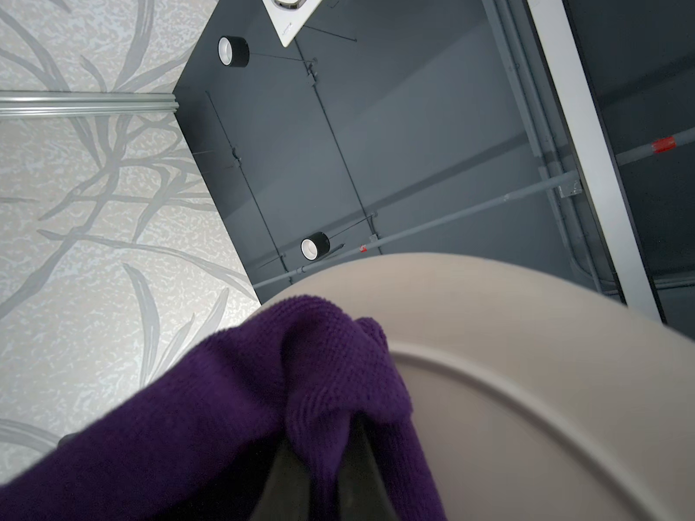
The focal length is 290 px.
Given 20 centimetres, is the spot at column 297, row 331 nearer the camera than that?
Yes.

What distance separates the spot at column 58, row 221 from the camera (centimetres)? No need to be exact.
About 52 centimetres.

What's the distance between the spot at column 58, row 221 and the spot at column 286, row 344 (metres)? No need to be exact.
About 0.71 metres.

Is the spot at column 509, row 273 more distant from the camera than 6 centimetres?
Yes.

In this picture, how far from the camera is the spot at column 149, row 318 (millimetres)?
About 605 millimetres.

